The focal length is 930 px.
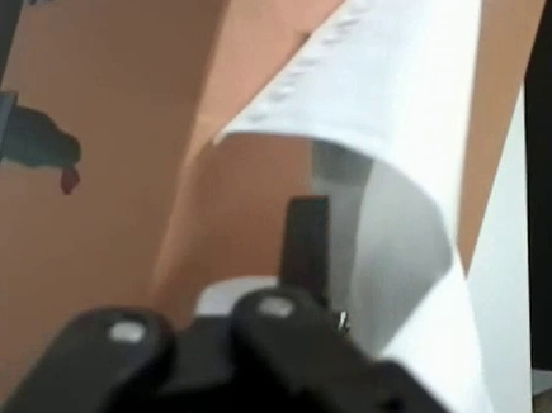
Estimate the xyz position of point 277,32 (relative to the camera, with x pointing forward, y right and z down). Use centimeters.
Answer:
(20.4, 0.0, -3.9)

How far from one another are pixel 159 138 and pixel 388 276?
0.221 feet

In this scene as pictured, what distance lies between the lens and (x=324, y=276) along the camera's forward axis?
13.6 cm

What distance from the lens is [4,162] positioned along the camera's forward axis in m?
0.249

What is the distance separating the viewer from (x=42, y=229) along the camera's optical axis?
0.232 metres

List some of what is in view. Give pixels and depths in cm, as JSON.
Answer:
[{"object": "tissue", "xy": [409, 50], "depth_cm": 17.2}]

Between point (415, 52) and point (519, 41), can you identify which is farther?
point (519, 41)

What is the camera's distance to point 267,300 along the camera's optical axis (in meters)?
0.125

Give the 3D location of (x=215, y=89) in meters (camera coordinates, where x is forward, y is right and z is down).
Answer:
(0.198, -0.013, -0.025)

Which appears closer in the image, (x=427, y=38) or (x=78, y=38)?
(x=427, y=38)

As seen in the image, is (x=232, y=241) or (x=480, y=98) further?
(x=480, y=98)

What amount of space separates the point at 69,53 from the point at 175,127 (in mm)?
49

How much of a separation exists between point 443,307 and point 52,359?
0.225 ft

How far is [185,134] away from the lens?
0.653ft

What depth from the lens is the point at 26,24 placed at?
0.815 ft

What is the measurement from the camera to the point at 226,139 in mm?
201

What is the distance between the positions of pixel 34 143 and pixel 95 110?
0.084 ft

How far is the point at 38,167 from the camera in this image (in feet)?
0.776
